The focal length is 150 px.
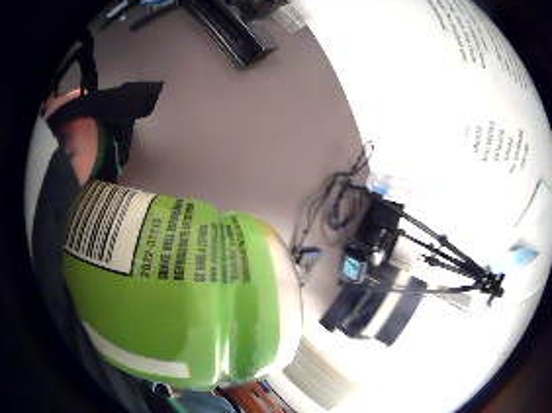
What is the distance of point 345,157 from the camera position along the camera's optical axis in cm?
37.1

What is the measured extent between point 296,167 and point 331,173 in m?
0.116

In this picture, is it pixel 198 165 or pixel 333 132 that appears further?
pixel 333 132

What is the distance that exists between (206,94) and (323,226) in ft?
1.281

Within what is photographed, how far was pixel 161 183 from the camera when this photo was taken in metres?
0.179

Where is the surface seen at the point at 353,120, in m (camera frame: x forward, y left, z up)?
(0.360, -0.226, 0.257)

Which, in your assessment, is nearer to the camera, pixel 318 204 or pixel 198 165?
pixel 198 165

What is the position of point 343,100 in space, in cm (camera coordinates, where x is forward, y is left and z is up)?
(32.1, -18.0, 29.2)

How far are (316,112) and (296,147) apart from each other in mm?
103

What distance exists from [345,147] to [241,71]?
31.5cm

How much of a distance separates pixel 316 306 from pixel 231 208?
20.09 inches

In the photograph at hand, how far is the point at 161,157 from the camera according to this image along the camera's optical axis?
170 mm

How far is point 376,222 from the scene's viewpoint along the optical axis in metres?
0.526

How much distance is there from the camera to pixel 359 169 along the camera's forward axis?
0.379 metres

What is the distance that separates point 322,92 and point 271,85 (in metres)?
0.140

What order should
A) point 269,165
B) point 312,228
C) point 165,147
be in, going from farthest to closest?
point 312,228
point 269,165
point 165,147

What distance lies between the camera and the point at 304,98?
0.856 ft

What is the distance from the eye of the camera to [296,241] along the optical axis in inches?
13.67

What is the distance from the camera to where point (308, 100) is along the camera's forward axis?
0.267 meters

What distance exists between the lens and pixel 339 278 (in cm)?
53.3

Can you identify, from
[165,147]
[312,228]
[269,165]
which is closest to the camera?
[165,147]

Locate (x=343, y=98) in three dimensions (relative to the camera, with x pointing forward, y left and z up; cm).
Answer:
(32.0, -18.1, 29.9)
